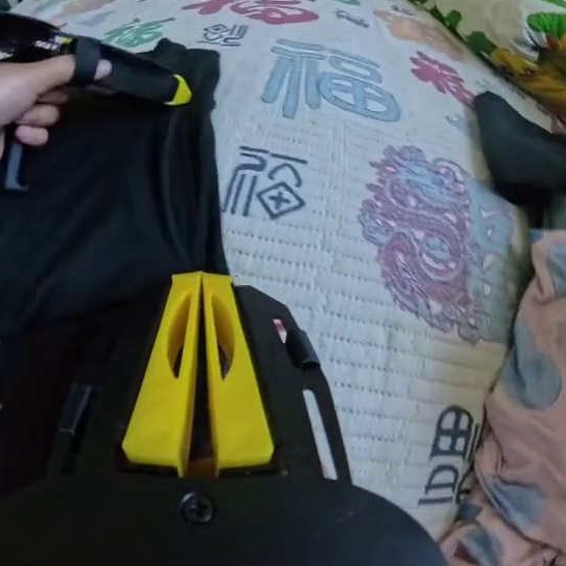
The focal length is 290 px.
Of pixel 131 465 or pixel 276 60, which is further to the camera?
pixel 276 60

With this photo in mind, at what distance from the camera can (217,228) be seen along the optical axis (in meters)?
0.176

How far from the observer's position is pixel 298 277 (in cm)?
17.9

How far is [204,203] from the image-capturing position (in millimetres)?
178

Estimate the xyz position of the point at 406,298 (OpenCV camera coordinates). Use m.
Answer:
(0.082, 0.009, 0.188)

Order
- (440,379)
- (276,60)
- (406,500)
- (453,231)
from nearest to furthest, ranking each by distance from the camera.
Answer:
(406,500), (440,379), (453,231), (276,60)

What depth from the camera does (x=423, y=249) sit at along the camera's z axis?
20.5cm

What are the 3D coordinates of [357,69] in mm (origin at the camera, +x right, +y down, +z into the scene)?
(98, -235, 281)

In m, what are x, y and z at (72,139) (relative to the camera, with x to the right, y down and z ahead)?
(-0.170, -0.126, 0.183)

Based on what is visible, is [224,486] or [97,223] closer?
[224,486]

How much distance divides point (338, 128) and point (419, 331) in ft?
0.566

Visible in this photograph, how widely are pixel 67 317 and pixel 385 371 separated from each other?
0.196m

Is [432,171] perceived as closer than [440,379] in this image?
No

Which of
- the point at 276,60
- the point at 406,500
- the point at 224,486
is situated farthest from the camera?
the point at 276,60

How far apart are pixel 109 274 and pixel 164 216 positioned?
0.051 metres

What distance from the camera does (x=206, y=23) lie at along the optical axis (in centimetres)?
28.9

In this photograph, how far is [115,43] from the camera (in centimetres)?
25.7

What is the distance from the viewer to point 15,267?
14.1 centimetres

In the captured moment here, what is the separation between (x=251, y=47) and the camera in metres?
0.271

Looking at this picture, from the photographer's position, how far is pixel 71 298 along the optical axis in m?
0.145

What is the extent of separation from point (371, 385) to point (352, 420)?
0.023 metres

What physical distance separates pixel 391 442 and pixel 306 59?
355 millimetres

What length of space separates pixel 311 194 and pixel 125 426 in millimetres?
183
